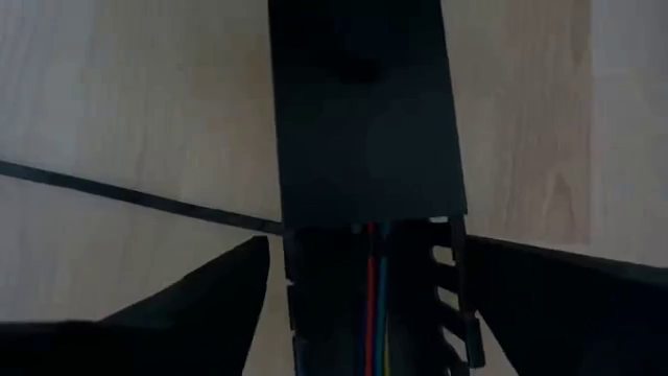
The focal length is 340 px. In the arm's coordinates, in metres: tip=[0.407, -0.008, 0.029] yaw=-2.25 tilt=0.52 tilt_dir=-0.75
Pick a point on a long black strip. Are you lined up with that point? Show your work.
Long black strip: at (13, 170)
Where the gripper would land: (367, 250)
Offset right in the image: about -0.140 m
Offset up in the image: about 0.031 m
Image right, in the arm's axes = (cos(yaw), sin(yaw)) = (cos(-2.25), sin(-2.25)) = (-0.628, -0.778)
Image up, in the arm's axes = (-sin(yaw), cos(yaw)) = (0.778, -0.628)
Move = offset right * image right + offset up * image up = -0.140 * (-0.628, -0.778) + 0.031 * (0.778, -0.628) = (0.112, 0.089) m
Target = tip + move = (0.407, -0.008) + (0.112, 0.089) = (0.519, 0.081) m
Length of the move = sqrt(0.112^2 + 0.089^2) = 0.143 m
Lined up (within 0.02 m)? 0.143 >= 0.02, so no
